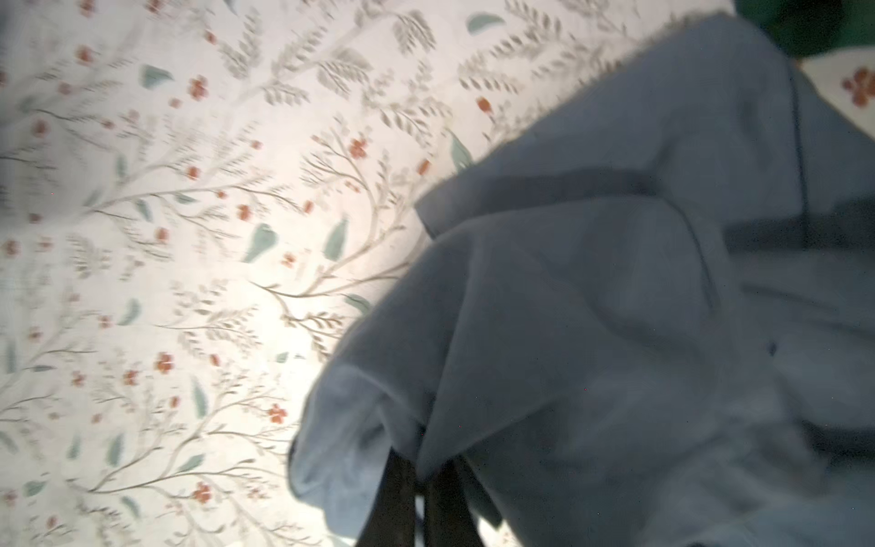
From the hand's current position, the bare floral table cover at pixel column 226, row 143 is to the left.
Only counting the approach direction, the bare floral table cover is forward of the fingertip plane by 18.3 cm.
